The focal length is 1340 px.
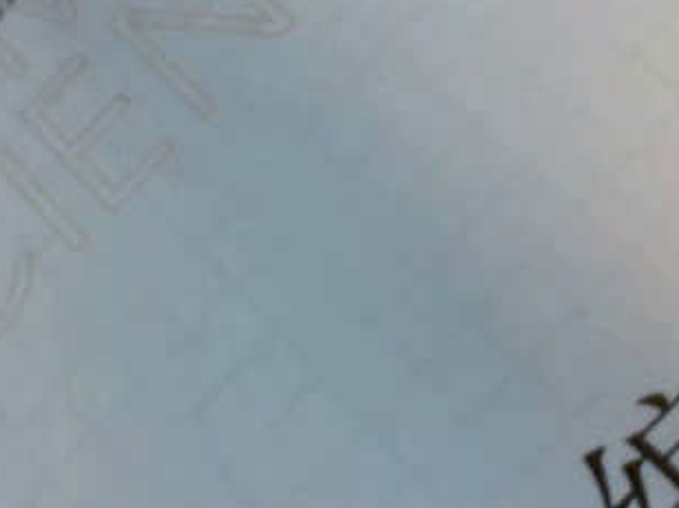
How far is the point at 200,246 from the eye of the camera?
0.177 metres

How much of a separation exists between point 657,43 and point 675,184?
0.018 m

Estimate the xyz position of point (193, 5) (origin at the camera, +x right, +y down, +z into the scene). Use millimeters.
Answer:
(-21, -35, 191)

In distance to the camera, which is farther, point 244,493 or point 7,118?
point 7,118

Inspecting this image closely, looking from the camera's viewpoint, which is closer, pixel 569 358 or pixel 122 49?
pixel 569 358

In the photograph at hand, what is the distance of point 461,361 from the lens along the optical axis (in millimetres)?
160

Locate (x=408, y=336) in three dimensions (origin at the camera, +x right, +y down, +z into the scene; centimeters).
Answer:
(0.8, 1.0, 16.3)

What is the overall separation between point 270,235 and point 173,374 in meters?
0.022

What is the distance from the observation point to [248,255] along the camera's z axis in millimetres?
174

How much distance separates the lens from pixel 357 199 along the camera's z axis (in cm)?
17.2

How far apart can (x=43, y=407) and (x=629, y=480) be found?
7.7 cm

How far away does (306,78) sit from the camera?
0.180 m

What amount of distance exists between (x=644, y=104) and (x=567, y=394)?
1.42 inches

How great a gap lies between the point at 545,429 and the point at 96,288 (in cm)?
6.4

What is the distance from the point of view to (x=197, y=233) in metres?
0.178

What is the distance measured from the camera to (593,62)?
0.167 m

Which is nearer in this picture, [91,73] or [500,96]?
[500,96]

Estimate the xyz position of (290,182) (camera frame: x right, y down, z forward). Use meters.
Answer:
(-0.006, -0.009, 0.176)

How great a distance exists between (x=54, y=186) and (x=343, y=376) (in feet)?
0.175

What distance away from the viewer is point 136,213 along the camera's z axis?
182mm

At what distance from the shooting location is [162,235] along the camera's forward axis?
18.0cm
